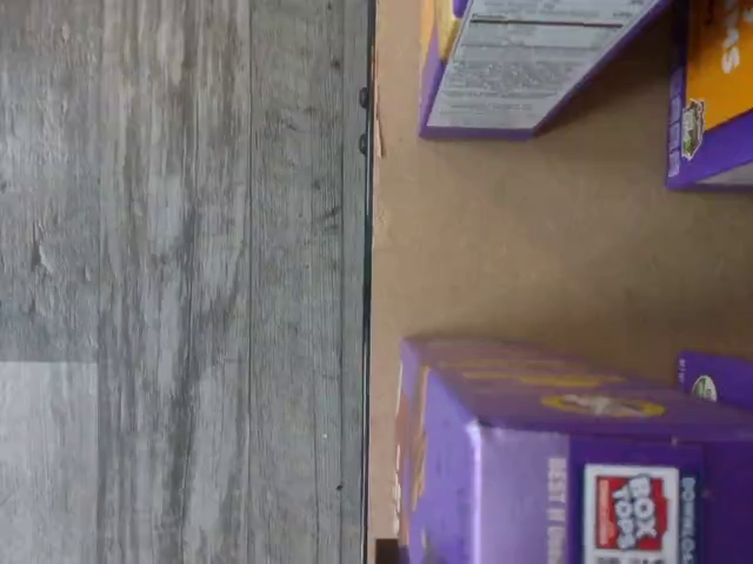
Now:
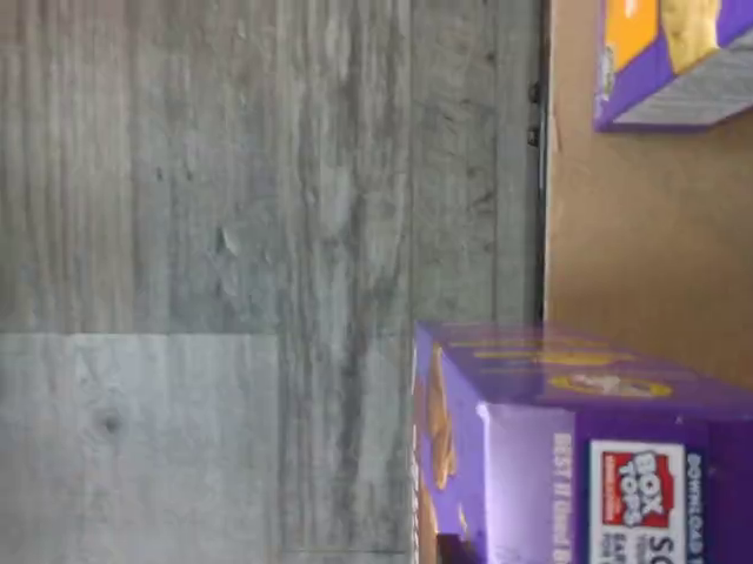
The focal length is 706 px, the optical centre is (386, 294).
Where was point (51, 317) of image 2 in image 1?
out of view
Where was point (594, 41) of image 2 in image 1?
[418, 42]
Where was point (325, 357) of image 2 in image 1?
[152, 387]
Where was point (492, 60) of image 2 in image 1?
[338, 66]
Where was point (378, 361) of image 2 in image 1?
[212, 390]
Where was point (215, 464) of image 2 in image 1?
[26, 508]
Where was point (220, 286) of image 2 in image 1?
[34, 307]
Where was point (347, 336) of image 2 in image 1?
[178, 363]
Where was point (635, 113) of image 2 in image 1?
[442, 113]
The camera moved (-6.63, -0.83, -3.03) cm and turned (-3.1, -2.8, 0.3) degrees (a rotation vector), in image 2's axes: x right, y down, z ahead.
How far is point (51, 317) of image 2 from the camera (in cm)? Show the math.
In image 1: out of view, so can't triangulate
Depth by eye ~ 40.4 cm
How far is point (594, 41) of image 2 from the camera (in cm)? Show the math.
In image 1: (418, 42)
Lens distortion: small
Without the rotation = (418, 42) rotated by (3.1, 2.8, -0.3) degrees = (452, -3)
Parallax in x = 452 - 594 = -142 px
Pixels from centre = 452 - 386 = 66 px
Depth = (focal length * move right - pixels from centre * move ahead) / parallax = (706 * (-6.63) - 66 * (-3.03)) / (-142) = (-4680.78 - (-199.98)) / (-142) = -4480.8 / (-142) = 31.6 cm
